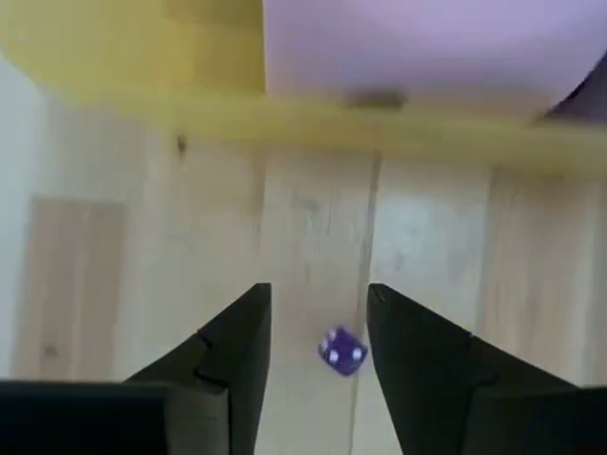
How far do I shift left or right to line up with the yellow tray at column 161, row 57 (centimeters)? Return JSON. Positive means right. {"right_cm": -5.8}
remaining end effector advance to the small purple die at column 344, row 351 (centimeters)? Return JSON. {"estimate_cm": 2.5}
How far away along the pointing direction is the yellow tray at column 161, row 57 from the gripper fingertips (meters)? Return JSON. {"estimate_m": 0.078}
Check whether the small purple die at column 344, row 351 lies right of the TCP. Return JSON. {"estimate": true}
